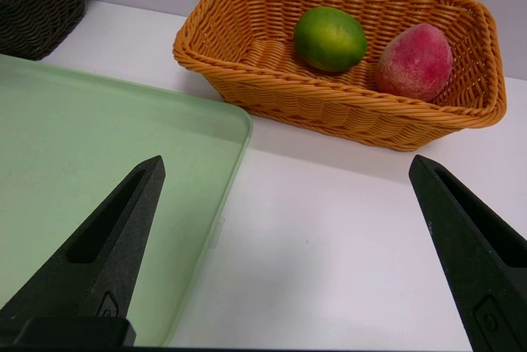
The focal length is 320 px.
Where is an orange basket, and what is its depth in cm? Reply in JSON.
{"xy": [232, 46], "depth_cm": 38.3}
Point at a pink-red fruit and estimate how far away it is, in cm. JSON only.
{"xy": [416, 57], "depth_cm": 30.4}
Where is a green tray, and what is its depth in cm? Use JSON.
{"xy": [51, 128], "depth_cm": 34.5}
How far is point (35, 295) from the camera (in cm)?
6.3
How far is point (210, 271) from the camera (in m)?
0.267
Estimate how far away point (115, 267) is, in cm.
7.8
